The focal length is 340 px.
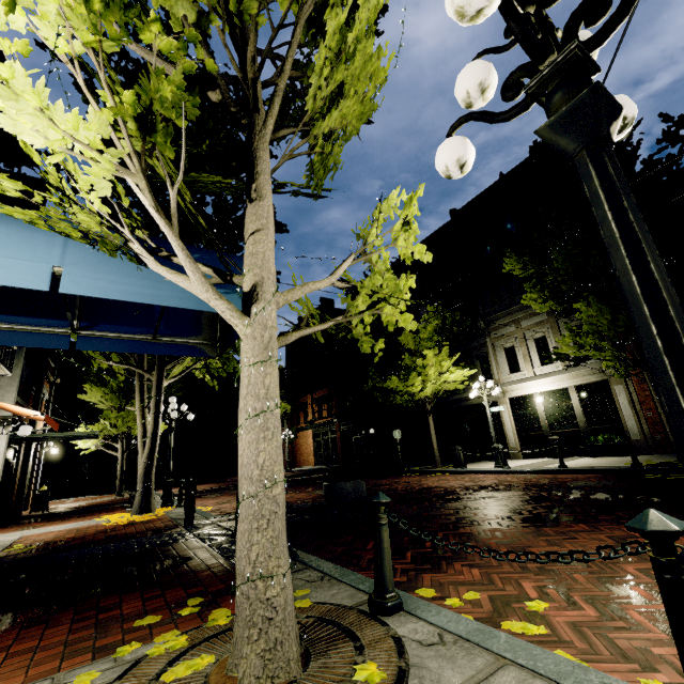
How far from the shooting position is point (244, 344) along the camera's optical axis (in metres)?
2.75

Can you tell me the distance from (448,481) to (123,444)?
57.2 feet

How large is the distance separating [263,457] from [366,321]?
86.7 inches

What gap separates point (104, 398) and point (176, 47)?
2073 centimetres

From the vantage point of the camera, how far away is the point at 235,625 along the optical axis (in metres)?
2.19

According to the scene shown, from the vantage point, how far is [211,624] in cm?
278

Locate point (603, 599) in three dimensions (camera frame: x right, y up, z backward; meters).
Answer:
(2.21, -2.18, -2.89)

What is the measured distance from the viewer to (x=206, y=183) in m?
4.91

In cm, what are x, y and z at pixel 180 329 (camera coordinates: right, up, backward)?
(-268, 20, -566)

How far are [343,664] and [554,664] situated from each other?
1.20m

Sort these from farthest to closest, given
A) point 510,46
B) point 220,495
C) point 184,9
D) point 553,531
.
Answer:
point 220,495 > point 553,531 > point 184,9 > point 510,46

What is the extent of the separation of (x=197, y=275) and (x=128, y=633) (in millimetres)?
3063

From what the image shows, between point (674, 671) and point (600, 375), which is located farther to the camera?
point (600, 375)

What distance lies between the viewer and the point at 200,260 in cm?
425

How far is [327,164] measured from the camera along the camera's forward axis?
4742 mm

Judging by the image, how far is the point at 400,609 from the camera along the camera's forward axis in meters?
2.71

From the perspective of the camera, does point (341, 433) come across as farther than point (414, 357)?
Yes

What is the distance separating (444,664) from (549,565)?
2416 mm

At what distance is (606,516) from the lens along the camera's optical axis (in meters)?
5.43

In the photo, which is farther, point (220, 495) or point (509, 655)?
point (220, 495)

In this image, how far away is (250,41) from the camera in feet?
10.7

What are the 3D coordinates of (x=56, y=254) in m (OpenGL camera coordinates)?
(-2.82, 0.86, -3.38)

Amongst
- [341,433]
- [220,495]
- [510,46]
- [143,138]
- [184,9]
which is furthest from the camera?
[341,433]
